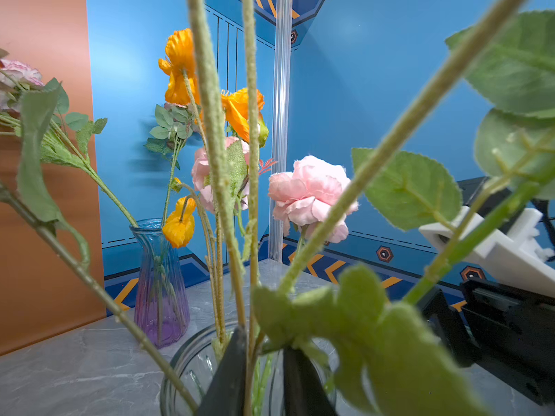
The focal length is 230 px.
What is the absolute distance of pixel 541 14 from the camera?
0.294 feet

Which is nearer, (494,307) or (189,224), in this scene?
(494,307)

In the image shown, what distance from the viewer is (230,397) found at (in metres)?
0.061

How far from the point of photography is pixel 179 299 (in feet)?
1.549

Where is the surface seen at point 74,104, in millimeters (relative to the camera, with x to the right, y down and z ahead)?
(-417, -199, 453)

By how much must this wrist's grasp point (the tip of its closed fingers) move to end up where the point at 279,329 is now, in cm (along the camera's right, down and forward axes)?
(0.7, -1.0, -1.3)

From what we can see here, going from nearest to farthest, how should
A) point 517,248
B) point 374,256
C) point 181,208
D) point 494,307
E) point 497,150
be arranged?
point 497,150 < point 517,248 < point 494,307 < point 181,208 < point 374,256

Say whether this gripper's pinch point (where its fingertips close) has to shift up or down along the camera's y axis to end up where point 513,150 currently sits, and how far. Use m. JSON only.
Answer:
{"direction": "up", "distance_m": 0.070}

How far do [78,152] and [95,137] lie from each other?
0.163m

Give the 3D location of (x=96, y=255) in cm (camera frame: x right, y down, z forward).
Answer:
(-41.9, 10.3, 51.8)

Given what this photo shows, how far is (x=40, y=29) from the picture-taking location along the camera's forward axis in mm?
400

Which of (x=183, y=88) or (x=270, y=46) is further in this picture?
(x=270, y=46)

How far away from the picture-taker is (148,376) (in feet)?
1.244

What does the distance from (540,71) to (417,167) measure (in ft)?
0.162

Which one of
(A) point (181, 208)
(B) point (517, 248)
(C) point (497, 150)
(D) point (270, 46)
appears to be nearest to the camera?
(C) point (497, 150)

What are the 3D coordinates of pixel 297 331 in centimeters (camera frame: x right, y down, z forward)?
(0.7, 3.9, 8.0)

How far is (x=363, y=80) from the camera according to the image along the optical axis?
0.703m

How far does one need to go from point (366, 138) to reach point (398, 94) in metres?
0.131

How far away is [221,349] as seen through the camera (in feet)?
0.532

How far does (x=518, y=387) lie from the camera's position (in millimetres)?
181

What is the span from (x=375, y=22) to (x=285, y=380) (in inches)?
33.50

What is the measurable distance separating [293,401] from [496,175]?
108 millimetres

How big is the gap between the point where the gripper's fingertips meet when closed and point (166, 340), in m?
0.450

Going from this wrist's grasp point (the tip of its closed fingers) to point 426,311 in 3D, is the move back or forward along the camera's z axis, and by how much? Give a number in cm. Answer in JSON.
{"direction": "forward", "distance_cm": 11.7}

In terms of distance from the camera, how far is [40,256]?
0.444m

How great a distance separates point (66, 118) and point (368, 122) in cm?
72.1

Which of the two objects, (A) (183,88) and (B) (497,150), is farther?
(A) (183,88)
